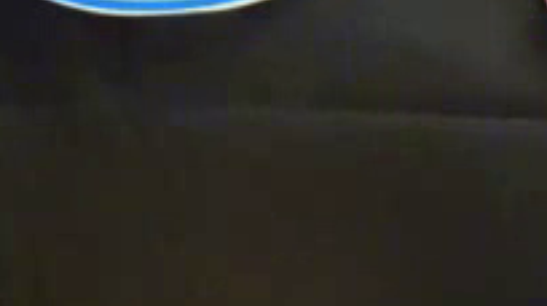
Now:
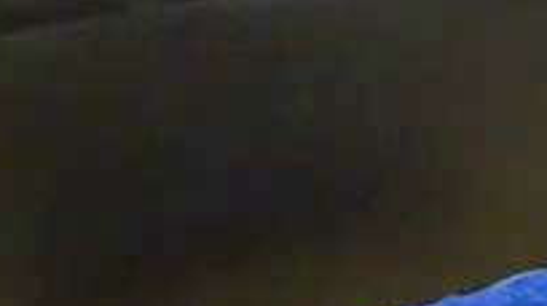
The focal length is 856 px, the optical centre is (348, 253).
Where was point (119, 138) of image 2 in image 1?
out of view
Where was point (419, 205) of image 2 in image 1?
out of view
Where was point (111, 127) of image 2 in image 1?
out of view
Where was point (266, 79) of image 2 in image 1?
out of view
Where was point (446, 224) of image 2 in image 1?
out of view
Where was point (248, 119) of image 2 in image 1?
out of view
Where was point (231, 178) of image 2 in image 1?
out of view
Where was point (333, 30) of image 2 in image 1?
out of view
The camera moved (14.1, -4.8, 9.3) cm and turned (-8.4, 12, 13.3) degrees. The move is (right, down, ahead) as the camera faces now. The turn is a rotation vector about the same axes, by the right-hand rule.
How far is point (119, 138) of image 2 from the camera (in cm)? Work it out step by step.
Same point in image 1: out of view, so can't triangulate
Depth by eye ~ 50.0 cm
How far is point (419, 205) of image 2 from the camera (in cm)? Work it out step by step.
Same point in image 1: out of view, so can't triangulate
Depth by eye ~ 57.3 cm
